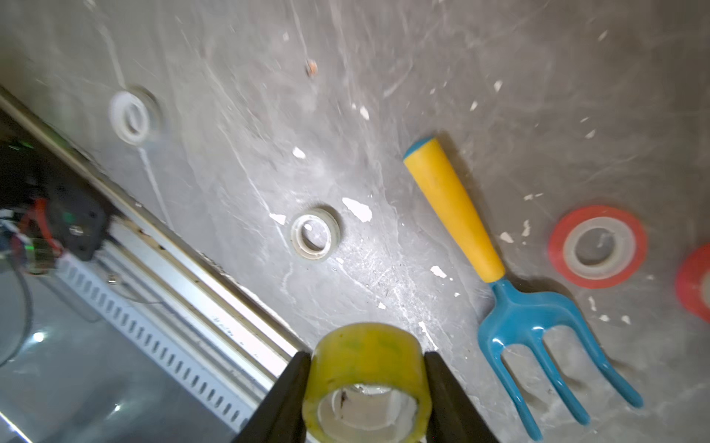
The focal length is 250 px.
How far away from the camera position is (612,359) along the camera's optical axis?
0.588 feet

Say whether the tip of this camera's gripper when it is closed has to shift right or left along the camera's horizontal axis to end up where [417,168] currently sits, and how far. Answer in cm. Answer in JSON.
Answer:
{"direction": "right", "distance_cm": 3.5}

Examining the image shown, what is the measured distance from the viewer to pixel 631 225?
6.26 inches

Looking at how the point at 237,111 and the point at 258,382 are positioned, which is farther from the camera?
the point at 258,382

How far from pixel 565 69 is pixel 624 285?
0.139m

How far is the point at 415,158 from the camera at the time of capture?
6.30 inches

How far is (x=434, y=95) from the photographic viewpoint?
17.3 cm

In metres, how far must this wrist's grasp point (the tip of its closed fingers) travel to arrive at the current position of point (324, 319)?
0.136

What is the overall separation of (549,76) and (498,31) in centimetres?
4.2

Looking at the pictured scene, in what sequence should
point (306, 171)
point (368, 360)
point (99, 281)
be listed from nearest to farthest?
point (368, 360), point (306, 171), point (99, 281)

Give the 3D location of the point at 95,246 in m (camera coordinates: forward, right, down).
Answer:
(0.249, -0.266, 0.022)

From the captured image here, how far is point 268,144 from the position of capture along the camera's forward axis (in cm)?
20.5

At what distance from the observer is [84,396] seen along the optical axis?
0.977 feet

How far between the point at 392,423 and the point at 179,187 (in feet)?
0.821

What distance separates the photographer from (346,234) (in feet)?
0.672

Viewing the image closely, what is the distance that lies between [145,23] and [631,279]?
1.349 ft

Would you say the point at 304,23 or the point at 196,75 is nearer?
the point at 304,23

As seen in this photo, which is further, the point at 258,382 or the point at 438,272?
the point at 258,382

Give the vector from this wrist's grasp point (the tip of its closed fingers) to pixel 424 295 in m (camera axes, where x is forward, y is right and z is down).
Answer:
(0.104, 0.049, 0.003)

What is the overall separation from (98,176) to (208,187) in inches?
4.95

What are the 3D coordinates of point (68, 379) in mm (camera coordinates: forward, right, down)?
(296, -350, 173)

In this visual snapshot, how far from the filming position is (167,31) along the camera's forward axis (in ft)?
0.675

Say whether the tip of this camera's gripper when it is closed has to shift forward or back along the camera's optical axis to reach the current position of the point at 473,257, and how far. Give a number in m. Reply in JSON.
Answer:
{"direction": "forward", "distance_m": 0.075}

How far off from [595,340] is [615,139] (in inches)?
5.13

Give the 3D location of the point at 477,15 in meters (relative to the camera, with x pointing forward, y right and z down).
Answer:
(0.160, 0.073, -0.124)

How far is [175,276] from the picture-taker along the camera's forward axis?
246mm

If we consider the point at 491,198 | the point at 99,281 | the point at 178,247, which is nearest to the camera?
the point at 491,198
